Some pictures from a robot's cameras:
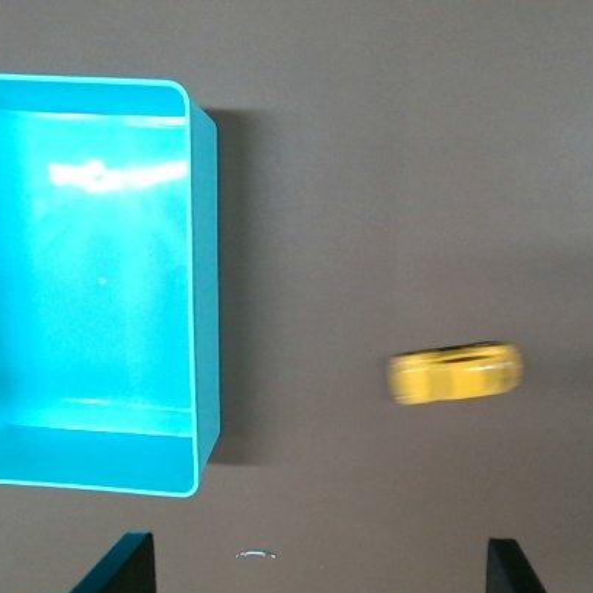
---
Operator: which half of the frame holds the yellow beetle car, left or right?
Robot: right
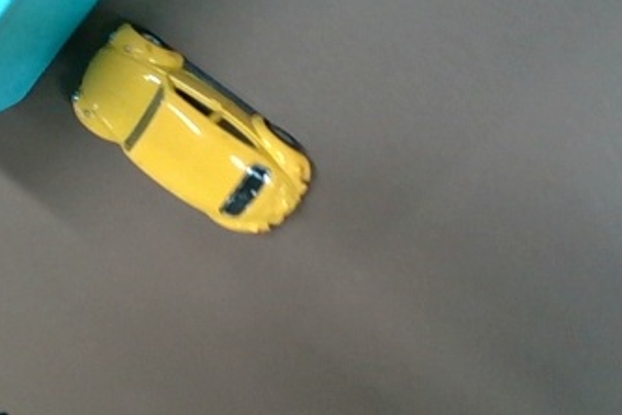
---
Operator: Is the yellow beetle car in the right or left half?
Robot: left
